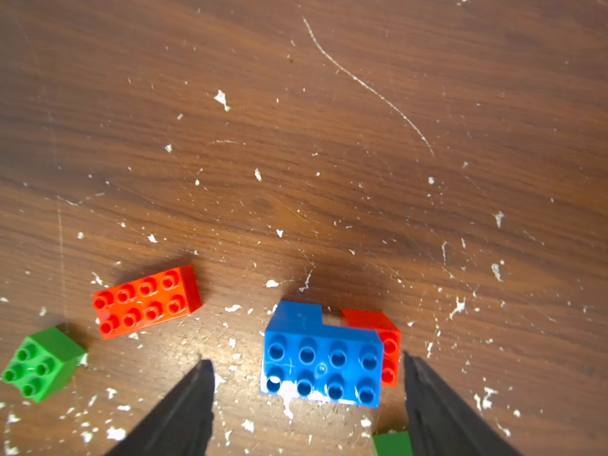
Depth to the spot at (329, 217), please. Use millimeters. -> The spot at (329, 217) sits 192 mm from the camera.
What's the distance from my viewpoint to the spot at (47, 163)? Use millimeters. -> The spot at (47, 163) has a depth from the camera of 197 mm.
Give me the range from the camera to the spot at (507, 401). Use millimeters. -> Seen from the camera, the spot at (507, 401) lies at a depth of 185 mm.
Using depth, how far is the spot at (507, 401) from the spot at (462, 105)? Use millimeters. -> The distance of the spot at (507, 401) from the spot at (462, 105) is about 204 mm.
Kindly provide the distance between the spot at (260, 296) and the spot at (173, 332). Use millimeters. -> The actual distance between the spot at (260, 296) and the spot at (173, 332) is close to 71 mm.
